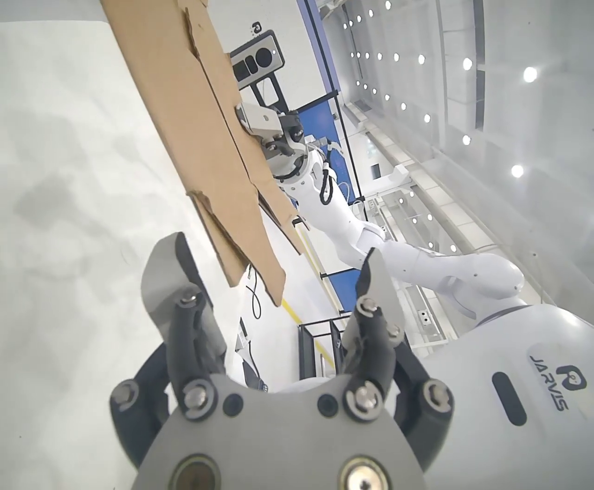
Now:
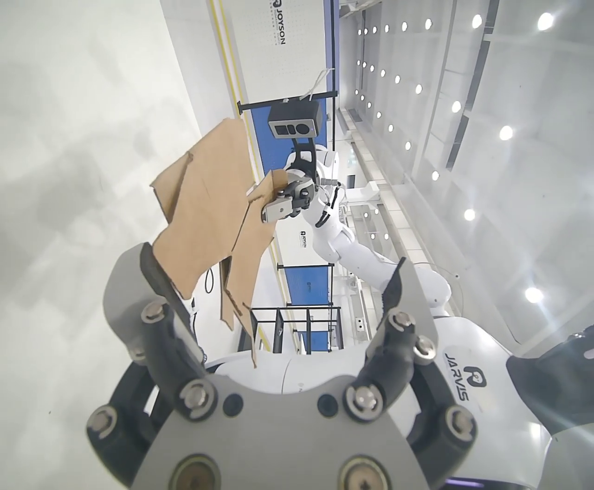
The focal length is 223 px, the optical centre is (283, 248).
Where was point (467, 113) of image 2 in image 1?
[481, 67]
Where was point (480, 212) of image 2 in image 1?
[528, 165]
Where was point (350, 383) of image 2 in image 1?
on the gripper
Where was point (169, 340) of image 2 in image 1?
on the gripper
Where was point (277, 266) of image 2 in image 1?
[321, 275]
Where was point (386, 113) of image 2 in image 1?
[394, 94]
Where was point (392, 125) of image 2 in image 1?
[404, 103]
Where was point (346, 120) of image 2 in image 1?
[355, 113]
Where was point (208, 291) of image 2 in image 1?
[257, 317]
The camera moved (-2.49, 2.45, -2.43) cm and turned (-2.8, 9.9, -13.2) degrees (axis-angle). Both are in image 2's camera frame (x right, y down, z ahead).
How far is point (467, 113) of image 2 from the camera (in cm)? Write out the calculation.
In image 1: (481, 67)
Lens distortion: too large to triangulate
Depth by eye ≈ 365.7 cm
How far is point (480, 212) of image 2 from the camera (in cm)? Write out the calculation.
In image 1: (528, 165)
Lens distortion: too large to triangulate
Depth by eye ≈ 370.5 cm
